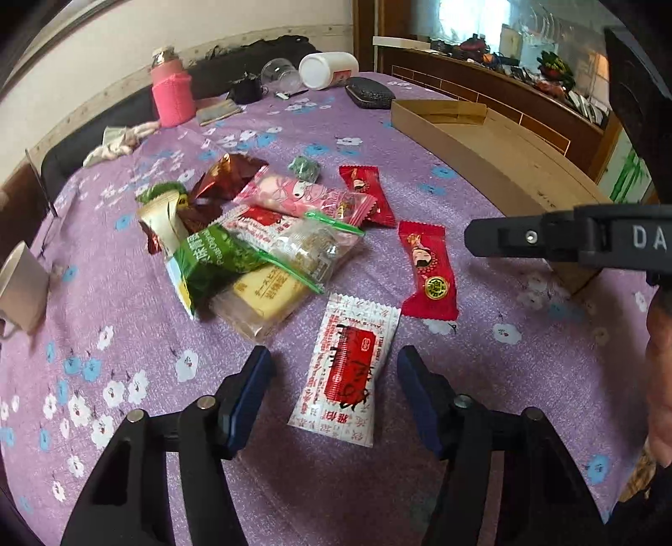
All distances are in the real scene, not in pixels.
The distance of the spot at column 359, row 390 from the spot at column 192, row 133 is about 437 millimetres.
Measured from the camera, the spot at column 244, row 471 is 91 millimetres away.
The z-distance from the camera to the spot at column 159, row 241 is 141 millimetres.
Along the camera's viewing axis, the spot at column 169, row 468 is 87 millimetres out.
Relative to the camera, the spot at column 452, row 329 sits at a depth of 131 millimetres.
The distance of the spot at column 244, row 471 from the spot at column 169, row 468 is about 45 millimetres.
